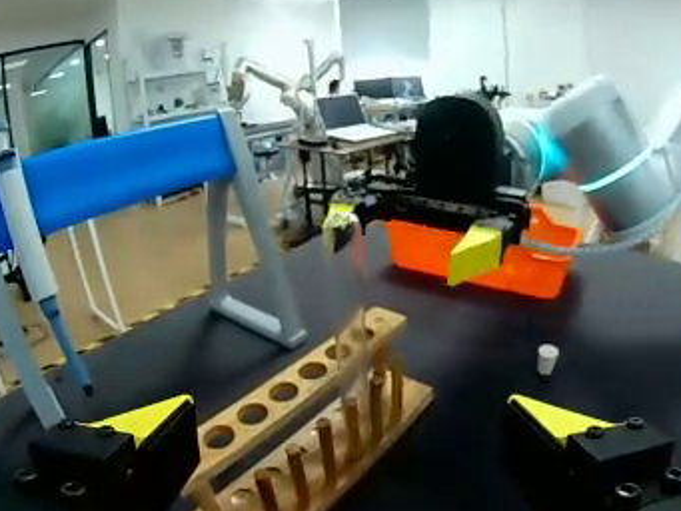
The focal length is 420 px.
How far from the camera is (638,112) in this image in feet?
12.347

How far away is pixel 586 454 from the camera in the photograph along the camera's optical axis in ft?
0.223

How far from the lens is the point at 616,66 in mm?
3738

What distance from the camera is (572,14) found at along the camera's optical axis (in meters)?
3.801

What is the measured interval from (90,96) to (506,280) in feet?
19.876

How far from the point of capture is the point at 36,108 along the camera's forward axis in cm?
429.2

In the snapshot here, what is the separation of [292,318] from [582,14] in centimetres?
515.2

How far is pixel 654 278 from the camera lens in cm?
55.1

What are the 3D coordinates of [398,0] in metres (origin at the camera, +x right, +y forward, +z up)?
(0.798, 5.136, 3.560)

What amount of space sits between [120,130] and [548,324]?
16.661ft

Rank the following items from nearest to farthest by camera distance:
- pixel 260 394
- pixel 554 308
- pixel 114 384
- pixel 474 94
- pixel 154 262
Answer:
pixel 260 394 < pixel 474 94 < pixel 114 384 < pixel 554 308 < pixel 154 262

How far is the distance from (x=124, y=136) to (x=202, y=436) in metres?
0.272

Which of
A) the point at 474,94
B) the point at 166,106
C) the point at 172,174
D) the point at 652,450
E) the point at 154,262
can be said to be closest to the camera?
the point at 652,450

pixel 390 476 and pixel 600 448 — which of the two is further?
pixel 390 476

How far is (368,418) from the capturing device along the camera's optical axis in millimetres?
339

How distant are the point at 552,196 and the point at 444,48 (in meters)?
2.782

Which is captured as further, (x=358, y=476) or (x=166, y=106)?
(x=166, y=106)

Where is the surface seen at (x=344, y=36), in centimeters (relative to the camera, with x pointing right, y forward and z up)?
(5.1, 587.6, 333.6)

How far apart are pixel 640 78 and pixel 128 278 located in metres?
5.342

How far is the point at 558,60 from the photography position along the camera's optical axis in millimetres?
4148

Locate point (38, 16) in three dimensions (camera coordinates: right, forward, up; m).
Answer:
(-3.689, 3.565, 2.873)

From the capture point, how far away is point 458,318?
51.7 centimetres
